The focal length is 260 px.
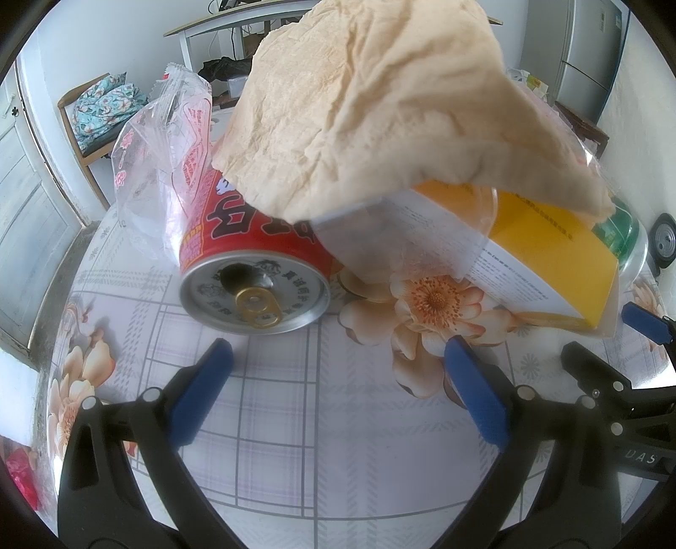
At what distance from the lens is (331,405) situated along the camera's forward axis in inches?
4.97

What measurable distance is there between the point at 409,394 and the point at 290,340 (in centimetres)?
7.5

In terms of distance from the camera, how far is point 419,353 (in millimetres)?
143

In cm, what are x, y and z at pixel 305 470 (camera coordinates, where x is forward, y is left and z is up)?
(10.5, 1.8, -10.5)

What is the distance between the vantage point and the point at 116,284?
150 mm

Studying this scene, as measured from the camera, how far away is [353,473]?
0.10 metres

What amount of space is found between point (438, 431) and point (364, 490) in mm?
51

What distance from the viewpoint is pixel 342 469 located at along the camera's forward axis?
0.346ft

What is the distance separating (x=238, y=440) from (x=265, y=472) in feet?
0.08

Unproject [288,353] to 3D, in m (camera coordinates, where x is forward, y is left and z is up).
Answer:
(0.142, 0.029, -0.048)

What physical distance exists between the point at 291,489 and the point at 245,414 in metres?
0.05

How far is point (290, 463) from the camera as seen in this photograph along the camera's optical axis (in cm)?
10.7

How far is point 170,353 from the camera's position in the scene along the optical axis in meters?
0.12

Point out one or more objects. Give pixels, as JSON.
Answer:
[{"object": "red drink can", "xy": [252, 271]}]

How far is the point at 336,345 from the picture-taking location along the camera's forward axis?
0.15 meters
